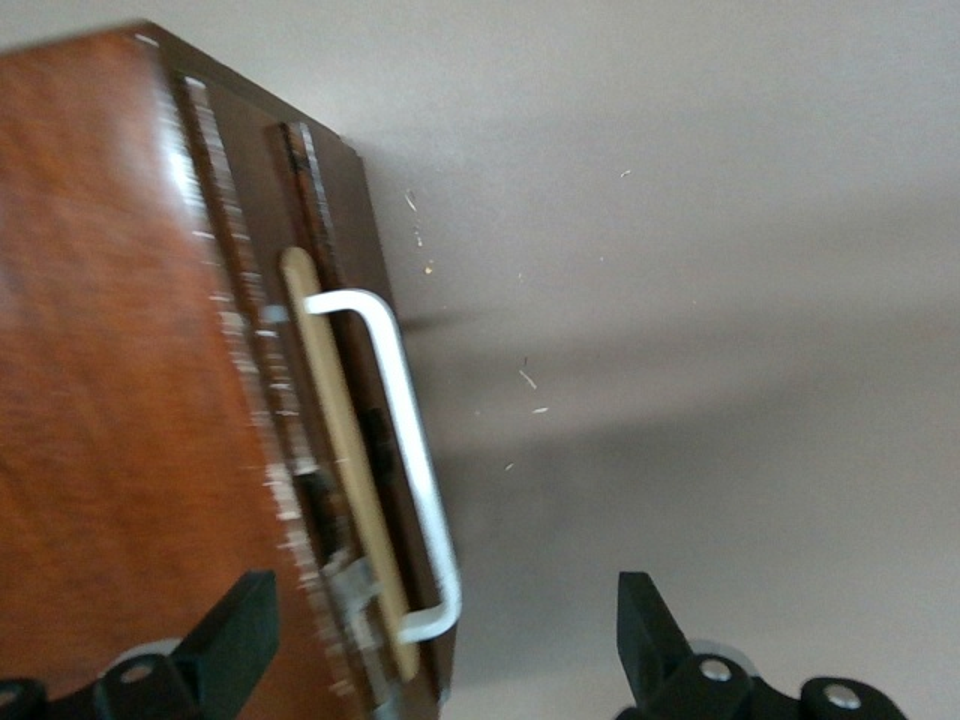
For the jaws to reach the white handle at pixel (428, 623), they need to travel 0.6 in to the left, 2.5 in down and 3.7 in forward.
